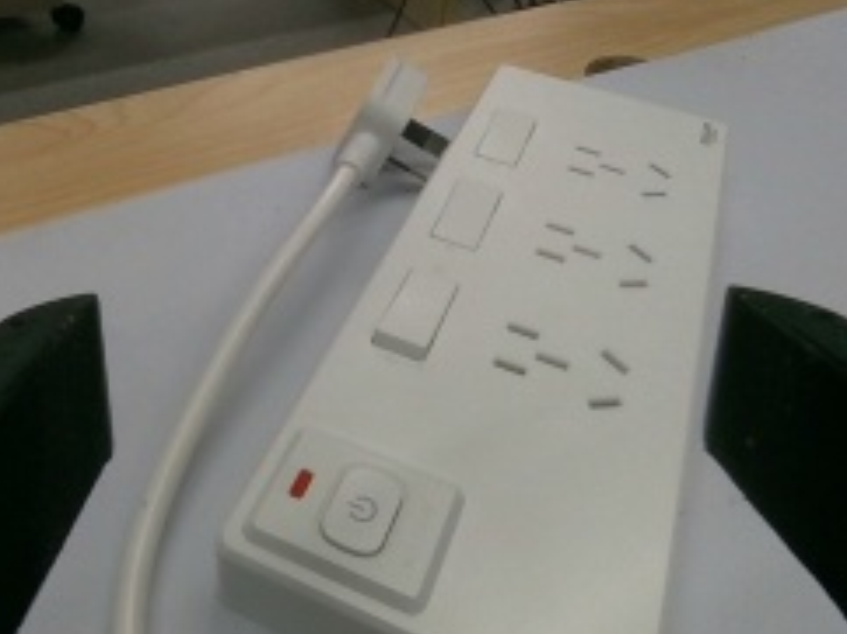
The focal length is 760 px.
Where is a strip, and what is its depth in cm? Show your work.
Pixel: (533, 376)
Opposite edges: (322, 360), (689, 412)
Apparent span = sqrt((689 - 322)**2 + (412 - 360)**2) = 371 px
Physical span ~ 8.8 cm
Depth = focal length * physical span / apparent span = 760 * 8.8 / 371 = 18.0 cm
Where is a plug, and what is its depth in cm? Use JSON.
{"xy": [393, 113], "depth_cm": 24.9}
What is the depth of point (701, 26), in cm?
41.7
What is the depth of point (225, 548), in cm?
15.1
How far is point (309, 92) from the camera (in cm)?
35.5
